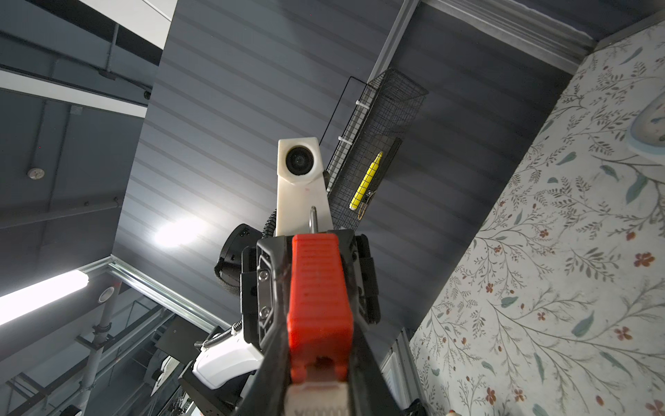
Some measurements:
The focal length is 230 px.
Q: Which one is closer to the lens, the spot at pixel column 245, row 166 or the red padlock located at column 319, row 288, in this image? Answer in a sentence.
A: The nearer one is the red padlock located at column 319, row 288.
Q: Which is further off, the spot at pixel column 170, row 134 or the spot at pixel column 122, row 104? Tell me briefly.
A: The spot at pixel column 122, row 104, by depth.
Q: Need the farther of the spot at pixel column 471, row 346 and the spot at pixel column 353, row 55 from the camera. Answer in a sentence.
A: The spot at pixel column 353, row 55 is further away.
Q: which one is more distant the spot at pixel column 324, row 328 or the spot at pixel column 205, row 185
Answer in a sentence.
A: The spot at pixel column 205, row 185 is farther.
Q: What's the spatial distance between the spot at pixel column 471, row 346 and the red padlock located at column 319, row 288? Tell me briefly.
A: Estimated: 47.9 centimeters.
